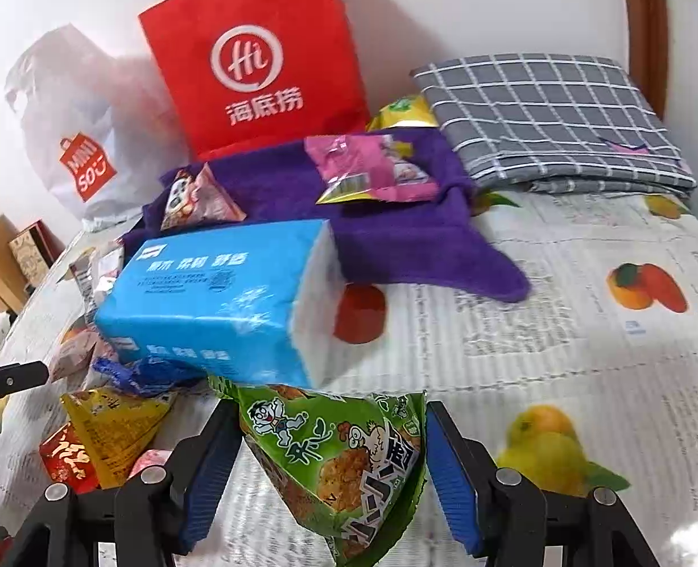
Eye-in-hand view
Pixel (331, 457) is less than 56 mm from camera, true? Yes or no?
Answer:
No.
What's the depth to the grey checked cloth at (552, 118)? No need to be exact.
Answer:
Around 332 mm.
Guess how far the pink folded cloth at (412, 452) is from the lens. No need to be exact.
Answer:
I can't see the pink folded cloth here.
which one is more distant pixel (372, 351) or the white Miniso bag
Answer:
The white Miniso bag is farther.
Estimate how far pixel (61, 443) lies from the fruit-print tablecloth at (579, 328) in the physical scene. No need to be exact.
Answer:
Roughly 343 mm.
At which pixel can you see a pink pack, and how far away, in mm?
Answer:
(370, 169), 282 mm
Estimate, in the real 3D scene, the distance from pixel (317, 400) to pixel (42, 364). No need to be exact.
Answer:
Looks like 238 mm.
